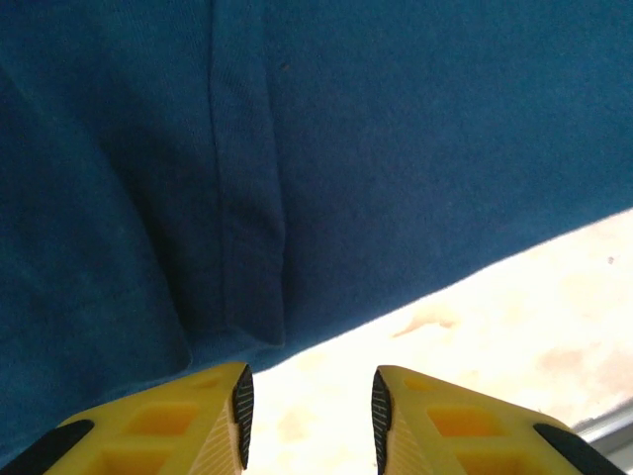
The distance from the camera to the spot at pixel column 70, row 79 is 88 millimetres.
From the lens, the spot at pixel column 476, row 325 is about 143 millimetres away.
In camera coordinates, the spot at pixel column 524, row 280 has a depth of 142 millimetres.
The depth of the spot at pixel column 370, row 78 is 106 millimetres.
Between the spot at pixel column 156, row 56 and the spot at pixel column 370, row 78, the distance is 55 millimetres.
